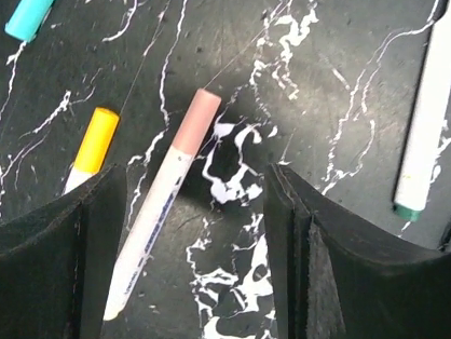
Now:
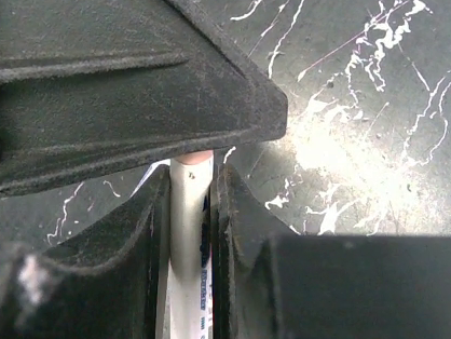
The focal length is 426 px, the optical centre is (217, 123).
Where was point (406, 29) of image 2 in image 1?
[313, 19]
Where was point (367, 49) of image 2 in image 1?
[271, 50]
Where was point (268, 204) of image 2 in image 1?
[189, 249]
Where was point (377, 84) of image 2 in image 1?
[288, 92]
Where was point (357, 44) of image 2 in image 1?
[259, 47]
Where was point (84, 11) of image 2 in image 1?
out of view
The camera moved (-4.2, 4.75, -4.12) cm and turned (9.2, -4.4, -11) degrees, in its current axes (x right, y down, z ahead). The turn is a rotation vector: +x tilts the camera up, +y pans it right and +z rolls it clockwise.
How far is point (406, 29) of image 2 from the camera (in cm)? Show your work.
Match in image 1: (313, 19)
Lens distortion: small
Corrected for the turn = (313, 19) rotated by (-9.2, 4.4, 11) degrees = (357, 111)
Shift in y = 111 - 29 = 82 px
Pixels from centre = 111 - 123 = -12 px
Depth = (focal length * move down - pixels from centre * move ahead) / shift = (426 * 4.75 - (-12) * (-4.12)) / 82 = (2023.5 - 49.44) / 82 = 1974.06 / 82 = 24.1 cm
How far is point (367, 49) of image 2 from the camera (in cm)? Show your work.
Match in image 1: (271, 50)
Lens distortion: small
Corrected for the turn = (271, 50) rotated by (-9.2, 4.4, 11) degrees = (310, 133)
Shift in y = 133 - 49 = 84 px
Pixels from centre = 133 - 123 = 10 px
Depth = (focal length * move down - pixels from centre * move ahead) / shift = (426 * 4.75 - 10 * (-4.12)) / 84 = (2023.5 - (-41.2)) / 84 = 2064.7 / 84 = 24.6 cm
